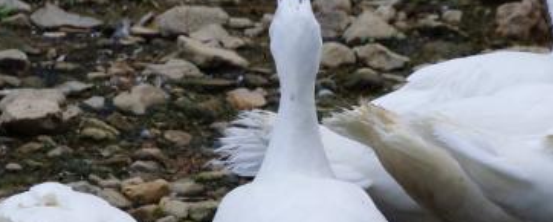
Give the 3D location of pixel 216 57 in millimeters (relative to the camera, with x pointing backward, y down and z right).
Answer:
(-17993, -250, -283)

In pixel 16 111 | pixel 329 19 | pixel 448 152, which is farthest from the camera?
pixel 329 19

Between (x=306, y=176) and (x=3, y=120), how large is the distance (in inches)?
150

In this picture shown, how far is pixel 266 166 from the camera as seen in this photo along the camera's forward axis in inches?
490

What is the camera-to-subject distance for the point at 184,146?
16.4 m

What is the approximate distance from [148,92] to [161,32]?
172 centimetres

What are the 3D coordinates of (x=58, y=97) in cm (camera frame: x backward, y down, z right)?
(-1647, -6, -93)

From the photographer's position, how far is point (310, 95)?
41.2 ft

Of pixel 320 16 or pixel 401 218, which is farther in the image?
pixel 320 16

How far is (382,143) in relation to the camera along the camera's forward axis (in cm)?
1246

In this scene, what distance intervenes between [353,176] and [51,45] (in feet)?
15.7

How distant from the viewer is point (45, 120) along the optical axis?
15923 millimetres

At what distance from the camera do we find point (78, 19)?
61.9 ft

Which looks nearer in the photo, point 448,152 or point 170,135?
point 448,152

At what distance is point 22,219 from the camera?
11.8m

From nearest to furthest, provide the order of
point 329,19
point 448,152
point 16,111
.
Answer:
point 448,152 → point 16,111 → point 329,19

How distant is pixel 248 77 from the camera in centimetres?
1785

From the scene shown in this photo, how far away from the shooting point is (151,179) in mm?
15602

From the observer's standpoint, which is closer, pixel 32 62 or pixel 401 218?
pixel 401 218

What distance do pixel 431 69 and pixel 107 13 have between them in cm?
431

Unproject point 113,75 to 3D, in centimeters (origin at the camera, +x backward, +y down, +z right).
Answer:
(-1756, -16, -74)

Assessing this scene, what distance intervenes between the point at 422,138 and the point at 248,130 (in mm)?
1508

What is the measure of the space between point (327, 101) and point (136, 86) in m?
0.87
